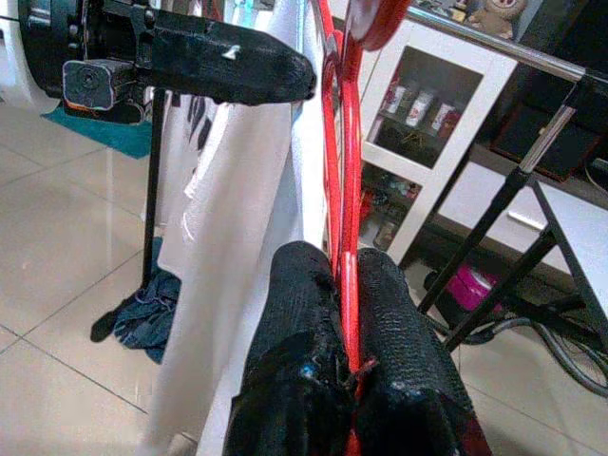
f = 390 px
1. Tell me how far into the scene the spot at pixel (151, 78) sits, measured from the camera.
Roughly 6.1 inches from the viewpoint.
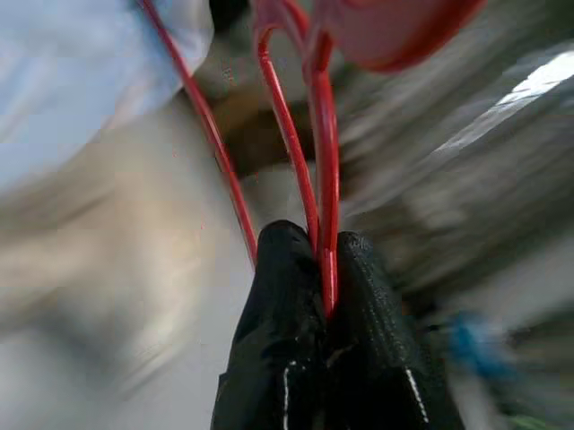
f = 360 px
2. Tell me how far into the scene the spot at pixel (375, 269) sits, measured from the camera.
Roughly 2.8 inches from the viewpoint.
